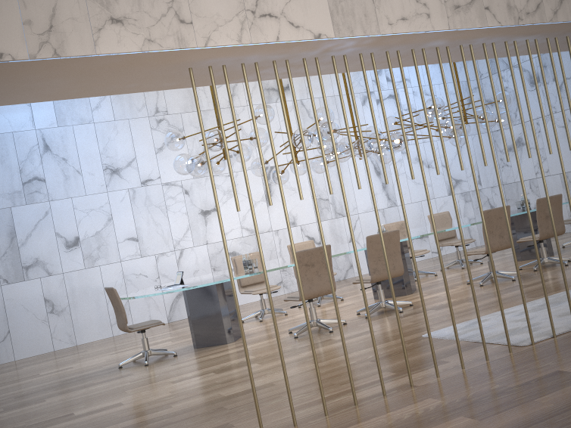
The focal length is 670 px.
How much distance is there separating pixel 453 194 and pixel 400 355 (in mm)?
1597

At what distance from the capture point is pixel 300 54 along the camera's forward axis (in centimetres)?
482

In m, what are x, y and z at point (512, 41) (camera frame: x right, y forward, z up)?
(1.96, 5.90, 1.50)

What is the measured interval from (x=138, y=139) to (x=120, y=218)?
58.0 inches

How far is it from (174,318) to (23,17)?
8876mm

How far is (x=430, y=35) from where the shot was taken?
16.6 ft

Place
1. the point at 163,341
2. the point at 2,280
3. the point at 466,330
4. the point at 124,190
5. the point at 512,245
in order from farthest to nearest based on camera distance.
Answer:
the point at 124,190 > the point at 2,280 > the point at 163,341 > the point at 466,330 > the point at 512,245

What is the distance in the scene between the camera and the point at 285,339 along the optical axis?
786cm

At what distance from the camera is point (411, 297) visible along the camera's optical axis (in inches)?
367

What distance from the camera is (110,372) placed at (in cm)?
794

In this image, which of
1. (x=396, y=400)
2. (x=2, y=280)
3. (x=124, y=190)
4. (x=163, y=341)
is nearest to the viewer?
(x=396, y=400)

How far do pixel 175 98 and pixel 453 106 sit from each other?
21.4 ft

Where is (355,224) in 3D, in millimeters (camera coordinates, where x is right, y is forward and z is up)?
(1437, 13877, -226)

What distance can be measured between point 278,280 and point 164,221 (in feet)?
8.21

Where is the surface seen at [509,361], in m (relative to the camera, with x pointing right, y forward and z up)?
(1.65, 5.04, -1.10)

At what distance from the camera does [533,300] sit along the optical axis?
733 centimetres

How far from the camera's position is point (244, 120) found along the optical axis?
13.0 m

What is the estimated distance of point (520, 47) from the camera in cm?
625

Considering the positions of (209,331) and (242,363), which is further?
(209,331)

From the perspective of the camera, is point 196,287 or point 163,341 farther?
point 163,341

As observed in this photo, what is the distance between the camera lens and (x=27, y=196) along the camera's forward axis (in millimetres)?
11135

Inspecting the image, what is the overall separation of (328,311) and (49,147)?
562cm

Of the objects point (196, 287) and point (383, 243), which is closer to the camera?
point (383, 243)
